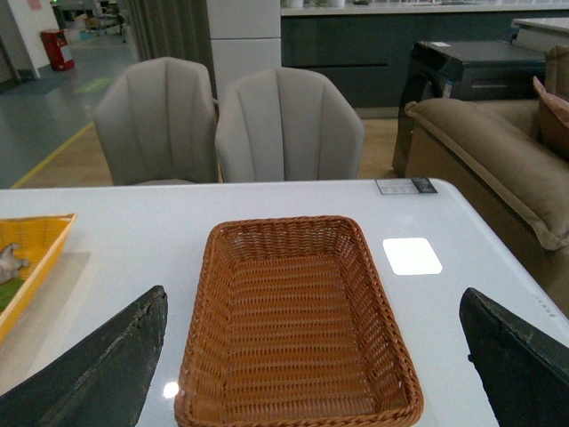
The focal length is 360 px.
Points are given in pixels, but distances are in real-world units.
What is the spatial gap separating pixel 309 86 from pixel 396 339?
826 millimetres

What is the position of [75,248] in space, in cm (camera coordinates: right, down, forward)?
(-38.7, 5.8, 64.9)

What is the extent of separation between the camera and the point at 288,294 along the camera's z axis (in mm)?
533

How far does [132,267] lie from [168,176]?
0.902 meters

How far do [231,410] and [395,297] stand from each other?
11.34 inches

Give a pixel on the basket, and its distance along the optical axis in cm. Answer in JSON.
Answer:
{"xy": [293, 321], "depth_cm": 49.2}

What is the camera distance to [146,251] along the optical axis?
64.1cm

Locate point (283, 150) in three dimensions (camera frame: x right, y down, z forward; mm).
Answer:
(-4, -210, 1116)

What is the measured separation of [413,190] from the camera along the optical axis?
82.7 centimetres

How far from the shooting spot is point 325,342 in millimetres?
462

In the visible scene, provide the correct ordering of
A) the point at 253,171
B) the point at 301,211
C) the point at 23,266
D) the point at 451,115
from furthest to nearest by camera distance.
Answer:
the point at 451,115
the point at 253,171
the point at 301,211
the point at 23,266

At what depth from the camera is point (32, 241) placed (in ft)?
2.050

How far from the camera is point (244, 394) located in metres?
0.403

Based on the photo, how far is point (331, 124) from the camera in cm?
105.9

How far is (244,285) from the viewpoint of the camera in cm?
54.9

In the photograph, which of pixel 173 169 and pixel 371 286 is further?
pixel 173 169

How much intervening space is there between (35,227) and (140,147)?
0.841 m

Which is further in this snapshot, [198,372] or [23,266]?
[23,266]
